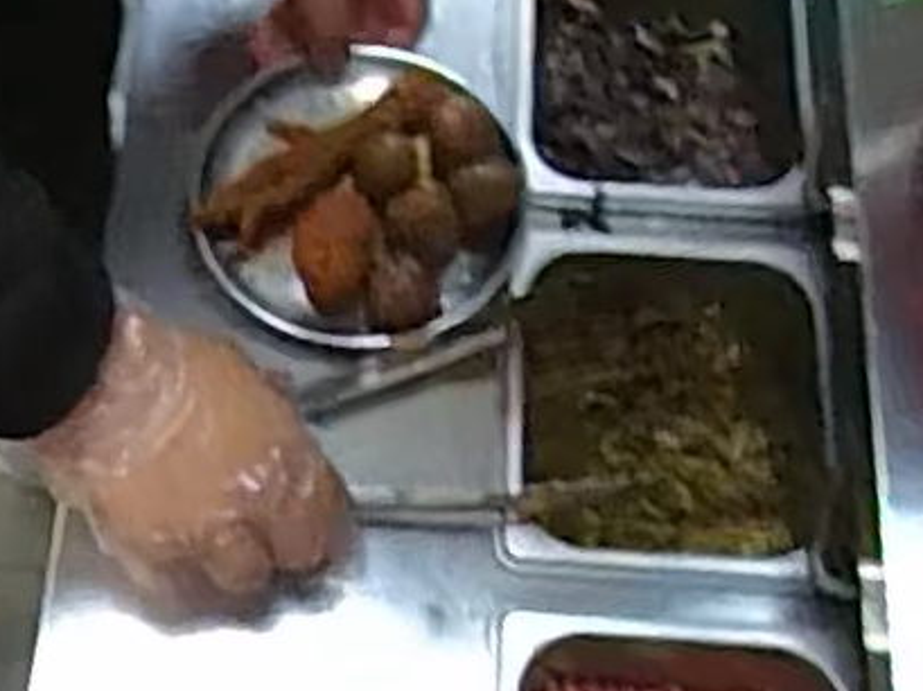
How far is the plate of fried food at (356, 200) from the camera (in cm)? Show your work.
Edges: (190, 200), (526, 200)
Actual span: about 16.7 cm
Span in pixels = 526 - 190 = 336 px
Focal length: about 1520 px
Distance = focal length * actual span / span in pixels = 1520 * 16.7 / 336 = 75.5 cm
